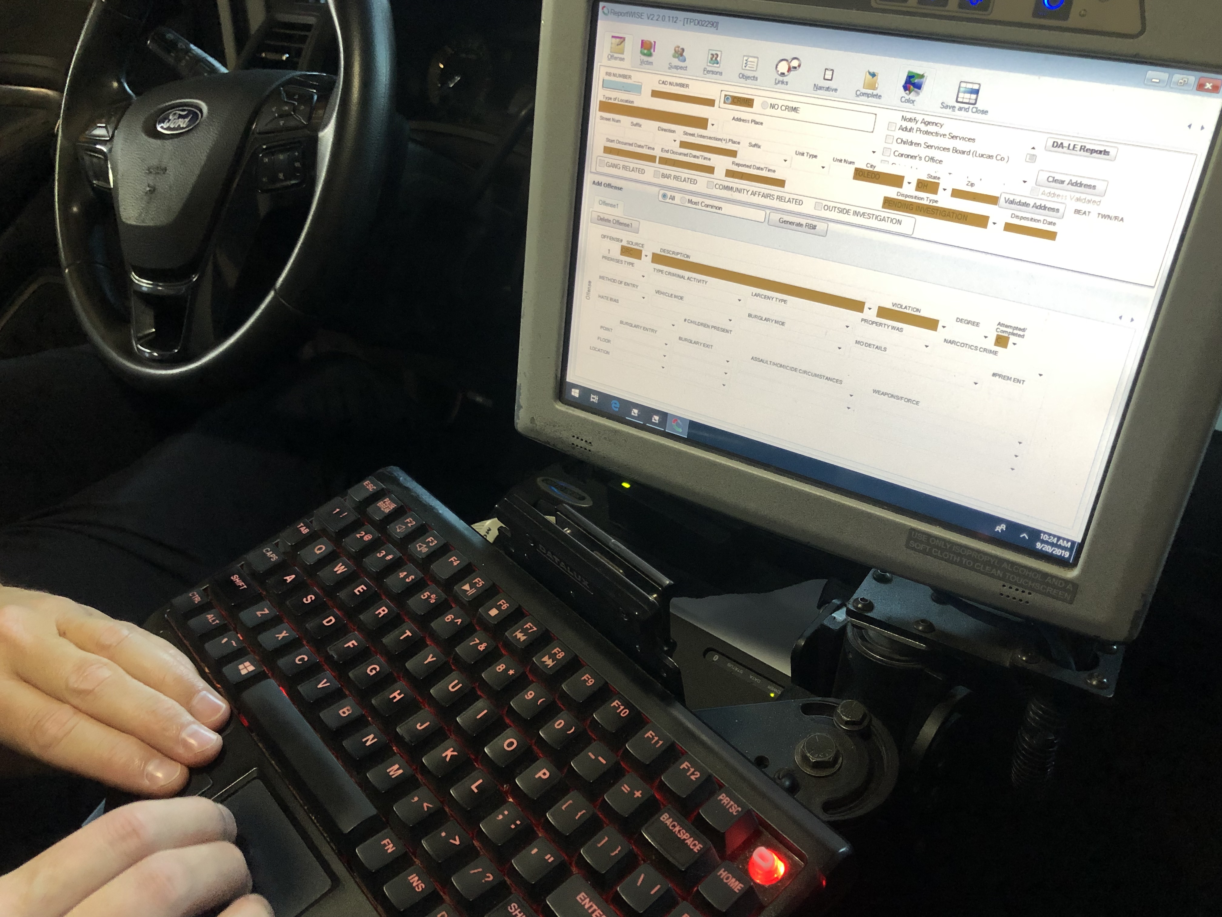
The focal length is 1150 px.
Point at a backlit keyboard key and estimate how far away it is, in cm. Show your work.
Position in the image: (677, 845)
Endpoints: (649, 819), (708, 872)
Size in pixels = sqrt((708 - 649)^2 + (872 - 819)^2) = 79 px
True size ≈ 2.9 cm
Depth = focal length * true size / size in pixels = 1150 * 2.9 / 79 = 42.2 cm
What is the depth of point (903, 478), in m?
0.491
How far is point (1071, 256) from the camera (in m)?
0.432
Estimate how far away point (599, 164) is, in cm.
53.1
